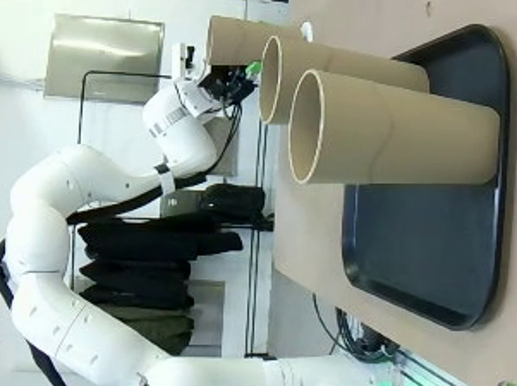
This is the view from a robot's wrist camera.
The answer for where the cup seen at (359, 131) is vertically in the image relative to the black tray seen at (419, 242) is up.
Horizontal centring requires the cup seen at (359, 131) to move toward the left.
